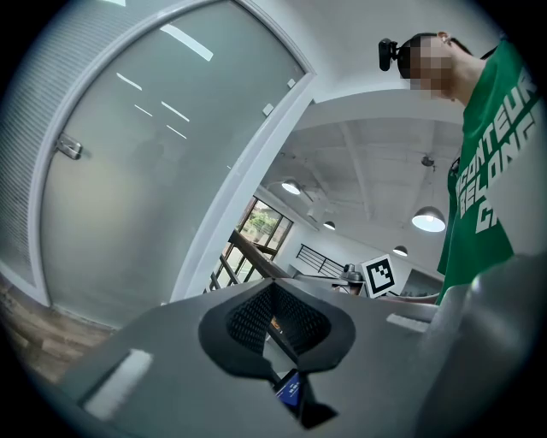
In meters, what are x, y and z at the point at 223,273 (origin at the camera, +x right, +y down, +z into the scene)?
(-2.034, 2.364, 4.692)

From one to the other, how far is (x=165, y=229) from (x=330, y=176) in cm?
420.8

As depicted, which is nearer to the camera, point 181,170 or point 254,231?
point 181,170

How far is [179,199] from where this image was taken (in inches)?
20.60

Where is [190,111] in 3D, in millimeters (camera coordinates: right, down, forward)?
(-383, -467, 431)

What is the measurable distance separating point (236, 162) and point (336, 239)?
6.35 m

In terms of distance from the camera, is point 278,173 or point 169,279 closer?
point 169,279

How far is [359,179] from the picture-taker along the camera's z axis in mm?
3113

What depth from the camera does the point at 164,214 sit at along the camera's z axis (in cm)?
49.2

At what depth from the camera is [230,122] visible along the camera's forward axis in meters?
0.56

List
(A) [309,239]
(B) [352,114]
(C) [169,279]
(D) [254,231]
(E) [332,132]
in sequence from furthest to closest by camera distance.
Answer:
(A) [309,239]
(D) [254,231]
(E) [332,132]
(B) [352,114]
(C) [169,279]

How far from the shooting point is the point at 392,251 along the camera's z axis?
412.3 centimetres

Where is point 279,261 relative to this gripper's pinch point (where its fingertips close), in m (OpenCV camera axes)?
(0.271, 2.367, 6.271)

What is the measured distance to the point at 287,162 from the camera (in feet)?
13.32

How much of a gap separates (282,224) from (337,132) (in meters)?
4.48

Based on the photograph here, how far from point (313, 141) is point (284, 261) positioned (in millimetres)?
5622

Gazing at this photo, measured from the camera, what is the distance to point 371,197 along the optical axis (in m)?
3.50

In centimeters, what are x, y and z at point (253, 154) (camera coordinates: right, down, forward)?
(-11.4, -32.5, 65.8)

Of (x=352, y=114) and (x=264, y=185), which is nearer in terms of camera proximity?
(x=352, y=114)

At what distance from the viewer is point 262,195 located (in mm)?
4579

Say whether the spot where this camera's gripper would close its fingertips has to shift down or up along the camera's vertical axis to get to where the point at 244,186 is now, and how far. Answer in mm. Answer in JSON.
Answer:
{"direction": "up", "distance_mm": 203}

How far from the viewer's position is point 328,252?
19.231ft

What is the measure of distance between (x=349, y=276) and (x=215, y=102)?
0.84 meters

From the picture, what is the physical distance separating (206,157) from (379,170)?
11.299 feet

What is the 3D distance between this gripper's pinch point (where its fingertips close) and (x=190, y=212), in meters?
0.62

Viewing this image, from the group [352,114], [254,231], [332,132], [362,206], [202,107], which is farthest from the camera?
[254,231]

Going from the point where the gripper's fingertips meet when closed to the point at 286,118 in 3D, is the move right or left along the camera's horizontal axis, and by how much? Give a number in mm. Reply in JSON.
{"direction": "right", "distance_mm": 69}
